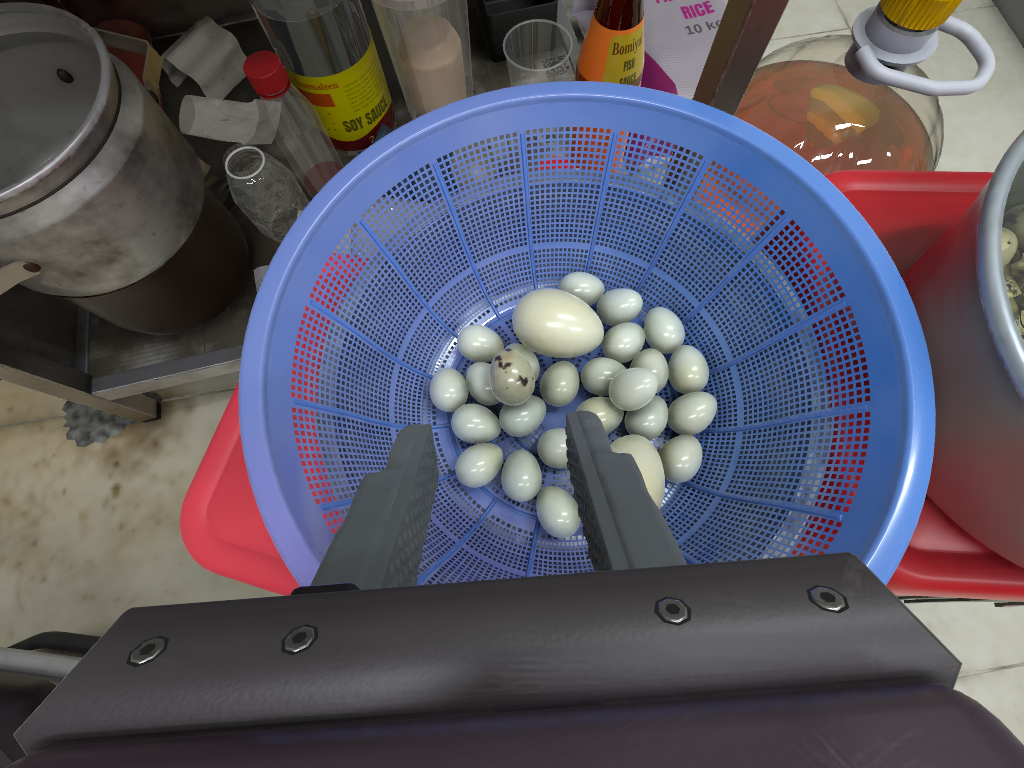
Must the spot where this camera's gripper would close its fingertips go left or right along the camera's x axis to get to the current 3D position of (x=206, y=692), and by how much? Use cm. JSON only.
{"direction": "left", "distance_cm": 3.4}

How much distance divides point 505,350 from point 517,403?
30mm

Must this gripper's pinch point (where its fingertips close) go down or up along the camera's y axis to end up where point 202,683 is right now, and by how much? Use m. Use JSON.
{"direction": "down", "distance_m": 0.017}

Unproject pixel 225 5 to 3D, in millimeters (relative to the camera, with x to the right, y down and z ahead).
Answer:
(-441, -583, 756)

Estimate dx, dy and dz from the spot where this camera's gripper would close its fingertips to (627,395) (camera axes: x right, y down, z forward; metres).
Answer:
(0.067, -0.014, 0.106)

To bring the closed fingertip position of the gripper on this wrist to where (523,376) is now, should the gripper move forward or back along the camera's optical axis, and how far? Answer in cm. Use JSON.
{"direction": "forward", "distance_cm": 10.5}

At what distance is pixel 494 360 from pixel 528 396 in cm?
2.8

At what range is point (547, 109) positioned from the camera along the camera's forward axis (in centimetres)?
25.3

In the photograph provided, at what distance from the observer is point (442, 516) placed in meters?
0.27

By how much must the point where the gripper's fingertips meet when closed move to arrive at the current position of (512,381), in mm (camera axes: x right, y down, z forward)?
(4, -21, 103)

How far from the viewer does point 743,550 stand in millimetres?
220

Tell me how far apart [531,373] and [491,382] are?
2.3cm

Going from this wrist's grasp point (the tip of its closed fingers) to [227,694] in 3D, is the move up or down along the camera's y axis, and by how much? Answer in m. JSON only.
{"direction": "down", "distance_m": 0.018}

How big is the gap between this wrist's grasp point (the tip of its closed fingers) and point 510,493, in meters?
0.12

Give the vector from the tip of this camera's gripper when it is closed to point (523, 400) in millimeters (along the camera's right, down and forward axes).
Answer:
(10, -11, 111)

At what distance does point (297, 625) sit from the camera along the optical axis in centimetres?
6.9

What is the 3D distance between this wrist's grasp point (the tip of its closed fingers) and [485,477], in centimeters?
11.7

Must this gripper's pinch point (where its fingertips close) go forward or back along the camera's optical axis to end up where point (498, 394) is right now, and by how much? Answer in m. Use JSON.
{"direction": "forward", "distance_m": 0.109}

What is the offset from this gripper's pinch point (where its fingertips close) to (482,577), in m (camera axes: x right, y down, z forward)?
(-0.011, 0.074, 0.077)

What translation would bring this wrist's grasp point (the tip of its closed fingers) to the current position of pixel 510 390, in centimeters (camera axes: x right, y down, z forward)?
(0.3, -1.7, 10.4)
